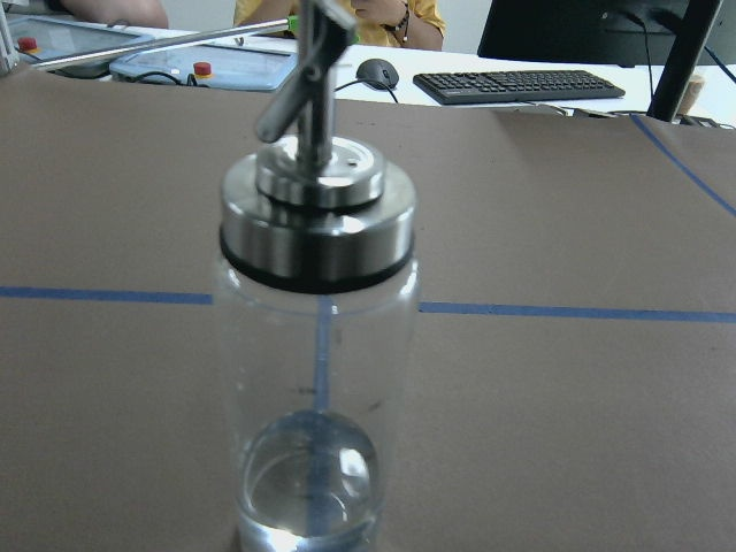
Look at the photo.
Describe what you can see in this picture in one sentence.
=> A clear bottle with a metal top and some clear liquid inside stands on a brown surface marked with blue lines, with a keyboard, a mouse and a person in a yellow top behind it.
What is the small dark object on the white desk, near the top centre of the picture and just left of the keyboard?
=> It is a black computer mouse.
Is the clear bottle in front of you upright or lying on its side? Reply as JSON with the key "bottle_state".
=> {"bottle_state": "upright"}
What depth would a depth sensor at the camera report for the silver cap at (316,224) in m? Return JSON.
=> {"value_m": 0.128}
Is it the spot at (27,152) or the spot at (534,276) that's farther from the camera? Return JSON.
=> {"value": "spot at (27,152)"}
distance camera the keyboard at (518,85)
Measure in m. Return JSON.
=> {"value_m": 1.076}
Tell me the distance from the camera to the spot at (684,200). Measure in m. Return JSON.
=> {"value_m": 0.537}
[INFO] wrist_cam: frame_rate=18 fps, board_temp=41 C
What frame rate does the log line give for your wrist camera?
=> 18 fps
